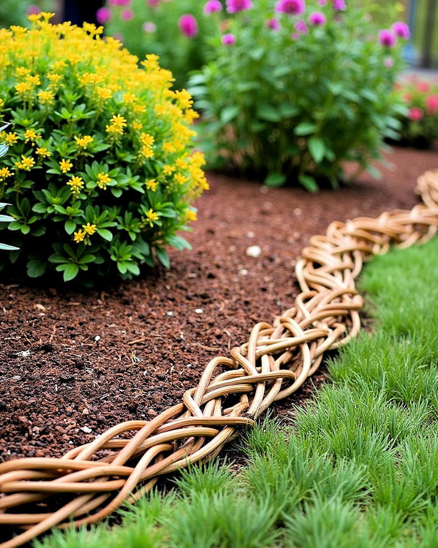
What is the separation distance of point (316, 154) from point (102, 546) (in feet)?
11.2

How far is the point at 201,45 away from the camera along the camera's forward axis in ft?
27.0

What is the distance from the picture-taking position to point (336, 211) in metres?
4.26

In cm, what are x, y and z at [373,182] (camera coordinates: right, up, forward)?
(136, 80, 523)

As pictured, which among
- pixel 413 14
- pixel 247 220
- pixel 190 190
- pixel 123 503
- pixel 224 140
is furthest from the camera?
pixel 413 14

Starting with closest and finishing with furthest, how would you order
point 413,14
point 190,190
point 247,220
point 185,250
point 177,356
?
point 177,356 < point 190,190 < point 185,250 < point 247,220 < point 413,14

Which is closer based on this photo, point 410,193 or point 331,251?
point 331,251

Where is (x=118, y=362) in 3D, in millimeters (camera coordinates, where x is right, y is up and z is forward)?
(-353, -310, 2078)

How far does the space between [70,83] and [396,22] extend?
11.2ft

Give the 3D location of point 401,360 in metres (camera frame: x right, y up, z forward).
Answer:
(0.67, -0.32, 2.18)

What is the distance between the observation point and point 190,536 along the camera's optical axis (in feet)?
4.40

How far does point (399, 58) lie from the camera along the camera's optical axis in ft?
14.8

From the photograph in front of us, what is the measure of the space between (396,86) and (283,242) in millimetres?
4591

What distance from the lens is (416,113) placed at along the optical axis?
677 centimetres

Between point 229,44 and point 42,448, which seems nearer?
point 42,448

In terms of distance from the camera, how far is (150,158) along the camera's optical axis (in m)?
2.49

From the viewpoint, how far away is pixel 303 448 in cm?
167

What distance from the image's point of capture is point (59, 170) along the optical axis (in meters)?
2.25

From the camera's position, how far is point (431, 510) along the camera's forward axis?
4.82 ft

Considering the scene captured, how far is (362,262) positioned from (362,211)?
106cm

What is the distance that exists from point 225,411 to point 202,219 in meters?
2.14

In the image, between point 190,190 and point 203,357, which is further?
point 190,190

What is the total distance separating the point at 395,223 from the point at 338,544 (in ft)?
8.96
